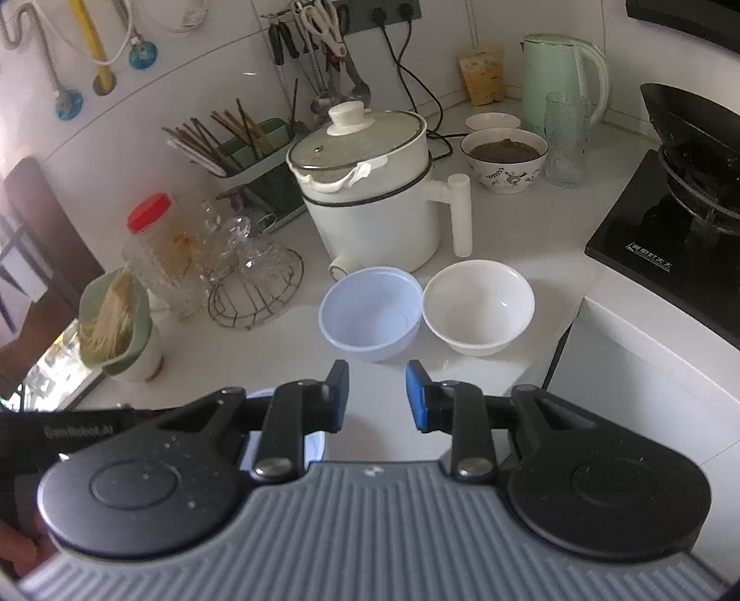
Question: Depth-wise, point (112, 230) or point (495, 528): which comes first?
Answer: Point (495, 528)

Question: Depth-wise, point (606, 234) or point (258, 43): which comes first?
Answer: Point (606, 234)

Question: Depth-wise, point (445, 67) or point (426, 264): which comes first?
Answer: Point (426, 264)

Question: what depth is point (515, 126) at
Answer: Approx. 0.595 meters

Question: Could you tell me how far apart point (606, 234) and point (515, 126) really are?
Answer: Approx. 0.306 meters

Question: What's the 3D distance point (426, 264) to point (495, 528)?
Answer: Approx. 0.438 meters

